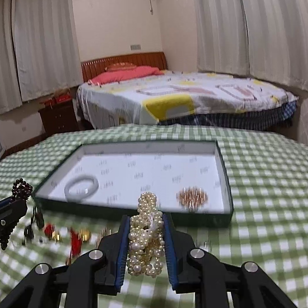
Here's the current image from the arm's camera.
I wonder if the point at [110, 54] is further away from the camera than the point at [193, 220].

yep

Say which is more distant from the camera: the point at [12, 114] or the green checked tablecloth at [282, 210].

the point at [12, 114]

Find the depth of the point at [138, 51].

101 inches

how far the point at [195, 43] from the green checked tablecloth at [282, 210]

98 inches

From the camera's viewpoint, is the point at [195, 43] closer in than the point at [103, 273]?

nope

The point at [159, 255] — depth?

4 inches

